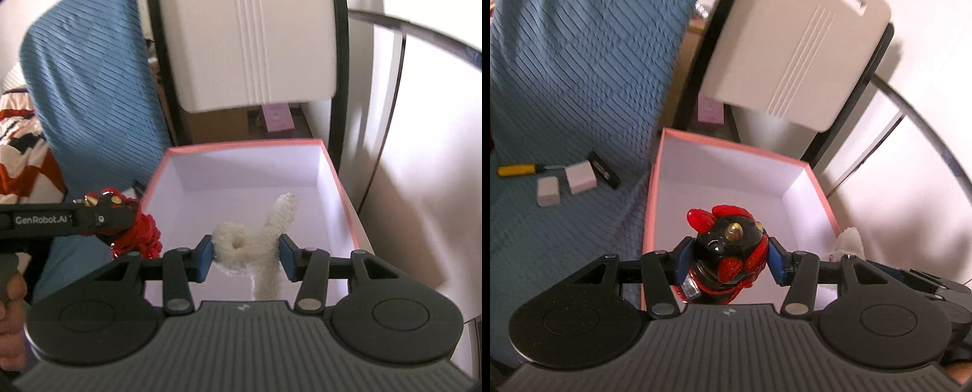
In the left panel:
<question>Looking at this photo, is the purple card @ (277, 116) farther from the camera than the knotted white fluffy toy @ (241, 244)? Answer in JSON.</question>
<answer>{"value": true}</answer>
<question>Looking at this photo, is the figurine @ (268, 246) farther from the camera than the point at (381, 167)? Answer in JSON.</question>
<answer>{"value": false}</answer>
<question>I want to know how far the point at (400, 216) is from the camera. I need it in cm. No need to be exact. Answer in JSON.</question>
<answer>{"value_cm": 36}</answer>
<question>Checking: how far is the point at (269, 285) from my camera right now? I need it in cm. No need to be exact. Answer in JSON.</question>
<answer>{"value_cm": 12}</answer>
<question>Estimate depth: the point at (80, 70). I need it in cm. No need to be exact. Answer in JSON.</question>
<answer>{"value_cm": 30}</answer>
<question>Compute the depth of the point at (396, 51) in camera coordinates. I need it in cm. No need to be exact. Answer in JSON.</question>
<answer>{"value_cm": 26}</answer>
